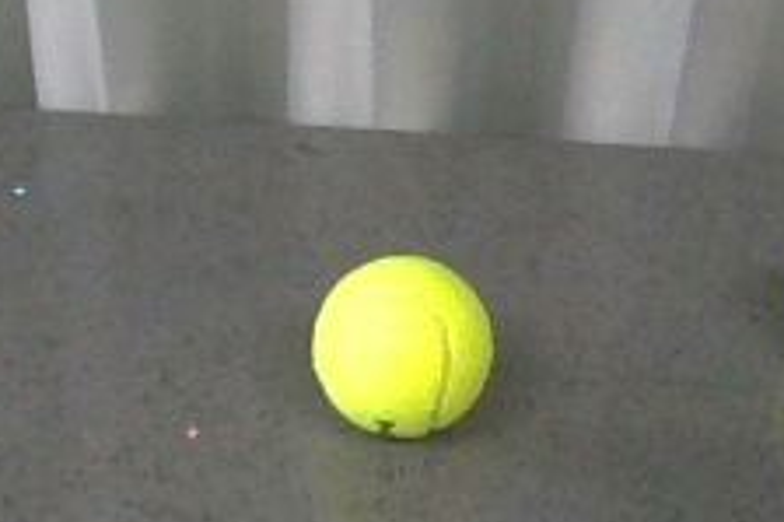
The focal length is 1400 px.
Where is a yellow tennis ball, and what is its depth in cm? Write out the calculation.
Pixel: (404, 327)
Endpoints: (402, 257), (402, 436)
Apparent size = 436 - 257 = 179 px
True size: about 6.6 cm
Distance from the camera = focal length * true size / apparent size = 1400 * 6.6 / 179 = 51.6 cm
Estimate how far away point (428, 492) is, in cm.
51.2
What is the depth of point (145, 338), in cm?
58.1
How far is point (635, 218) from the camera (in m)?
0.69
